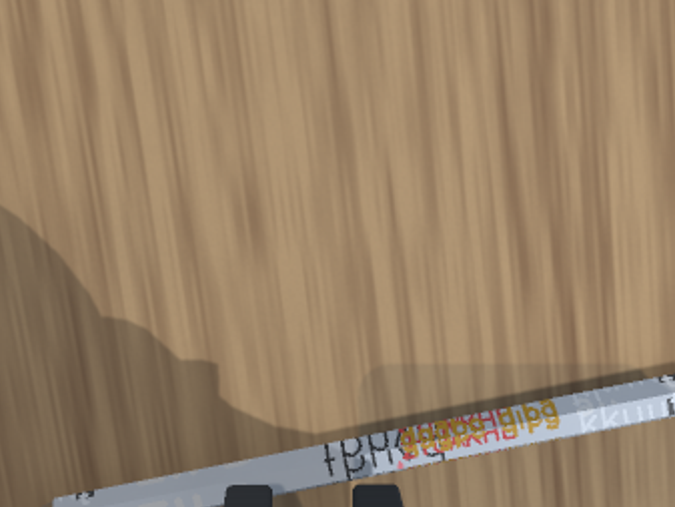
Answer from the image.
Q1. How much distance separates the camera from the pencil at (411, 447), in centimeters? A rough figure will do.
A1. About 15 centimeters from the camera.

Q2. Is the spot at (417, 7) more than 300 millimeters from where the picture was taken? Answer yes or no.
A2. no

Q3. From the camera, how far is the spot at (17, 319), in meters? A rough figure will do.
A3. It's 0.15 meters away.

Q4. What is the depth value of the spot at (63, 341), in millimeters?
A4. It's roughly 156 millimeters from the lens.

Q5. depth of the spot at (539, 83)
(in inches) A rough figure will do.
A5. It's roughly 6 inches from the lens.

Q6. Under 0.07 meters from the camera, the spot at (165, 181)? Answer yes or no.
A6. no

